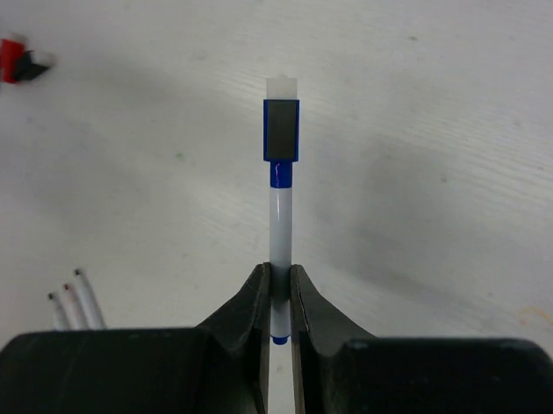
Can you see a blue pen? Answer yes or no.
Yes
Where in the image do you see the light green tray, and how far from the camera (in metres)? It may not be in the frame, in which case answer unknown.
unknown
